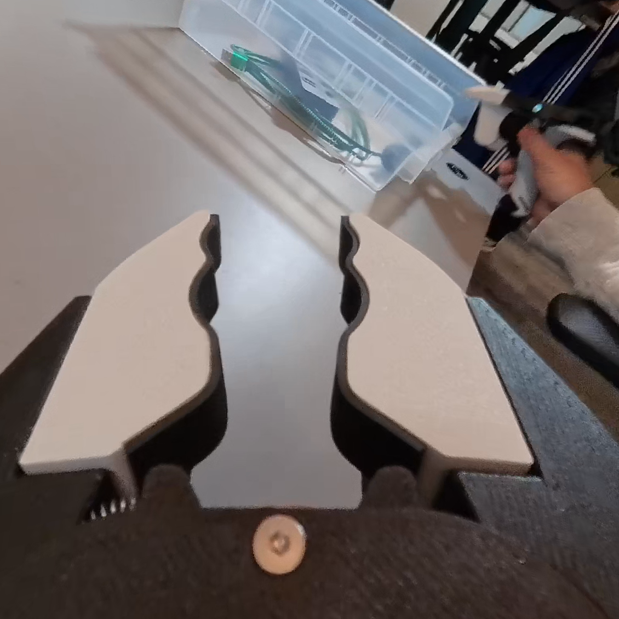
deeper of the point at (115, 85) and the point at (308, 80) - The point at (308, 80)
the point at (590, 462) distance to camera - 6.9 cm
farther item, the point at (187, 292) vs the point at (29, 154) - The point at (29, 154)
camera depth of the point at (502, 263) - 239.0 cm
